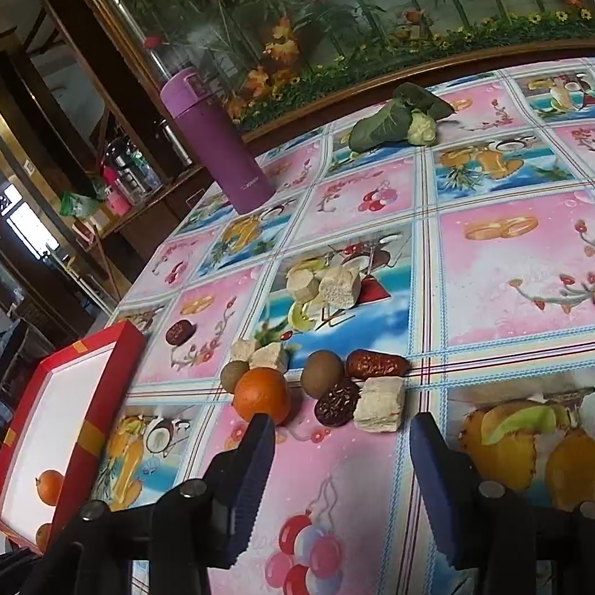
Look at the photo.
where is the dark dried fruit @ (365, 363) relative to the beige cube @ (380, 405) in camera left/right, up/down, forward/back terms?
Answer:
Left: 5 millimeters, up: 16 millimeters and forward: 28 millimeters.
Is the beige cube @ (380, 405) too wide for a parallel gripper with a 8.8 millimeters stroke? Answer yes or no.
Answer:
Yes.
